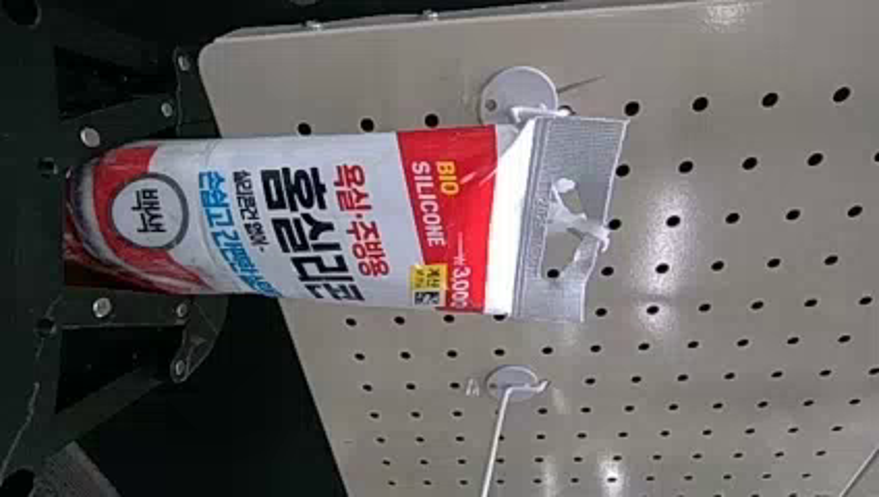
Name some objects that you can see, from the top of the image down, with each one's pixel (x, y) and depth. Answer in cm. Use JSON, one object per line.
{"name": "white pegboard hook", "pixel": [517, 94], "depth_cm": 19.0}
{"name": "white perforated pegboard", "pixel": [728, 344], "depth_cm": 26.7}
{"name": "white pegboard hook", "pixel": [508, 384], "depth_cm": 28.6}

